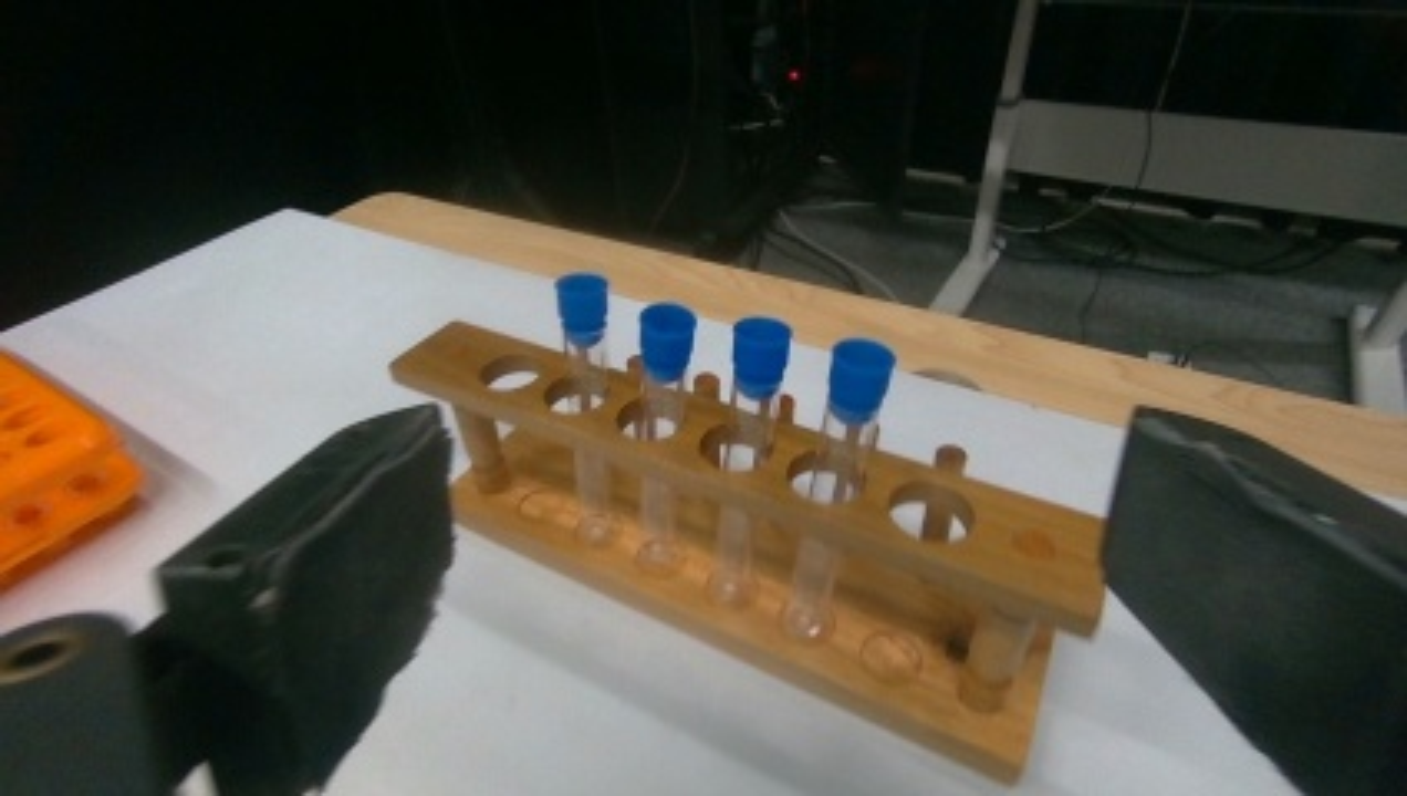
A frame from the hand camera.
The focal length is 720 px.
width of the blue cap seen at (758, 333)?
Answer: 1.4 cm
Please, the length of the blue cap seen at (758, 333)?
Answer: 2.1 cm
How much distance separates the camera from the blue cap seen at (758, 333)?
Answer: 19.9 cm
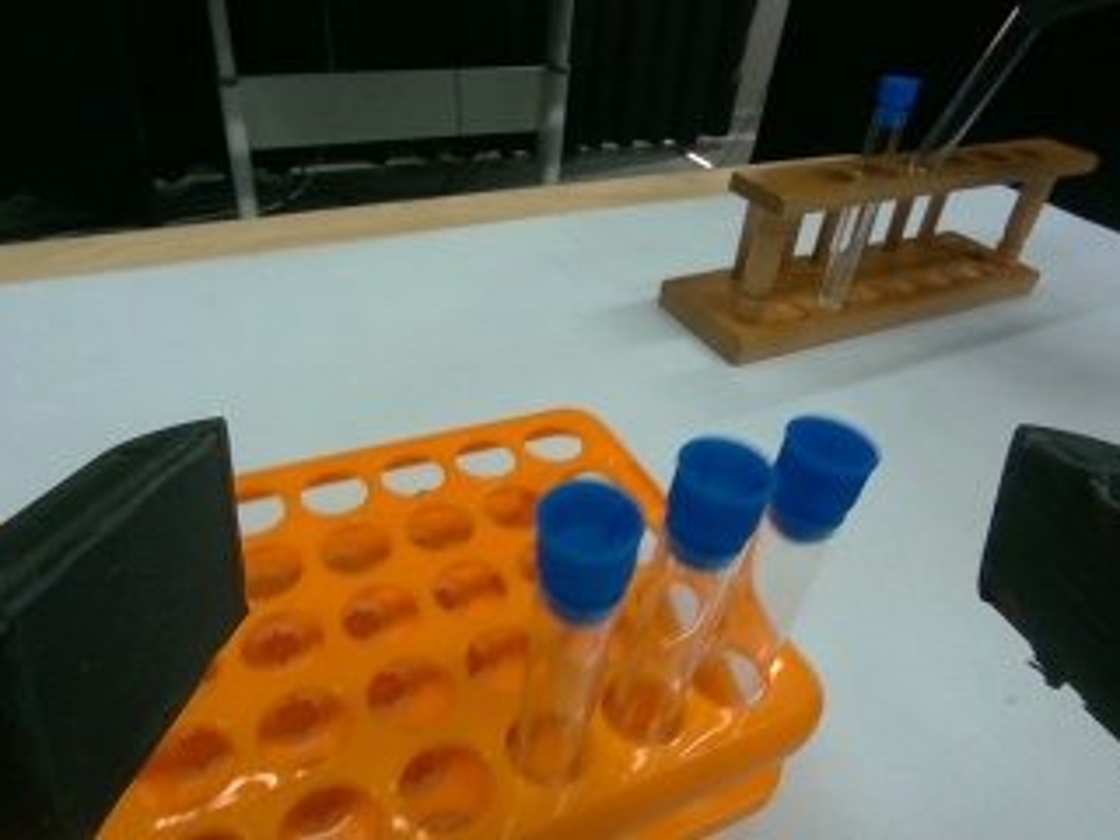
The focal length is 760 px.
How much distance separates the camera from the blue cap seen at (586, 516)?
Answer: 11.6 cm
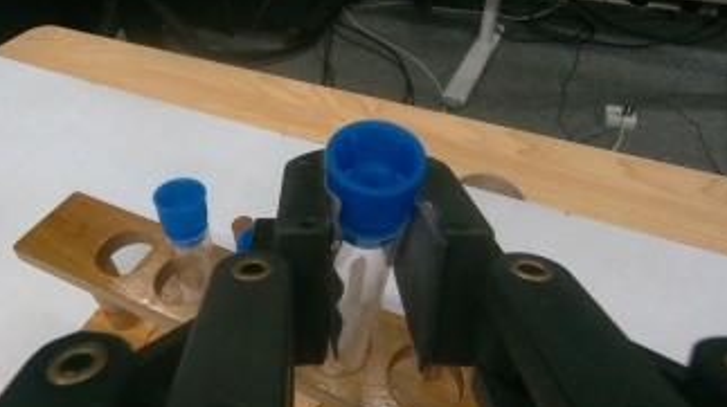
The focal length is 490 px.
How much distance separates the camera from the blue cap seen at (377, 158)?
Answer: 7.8 cm
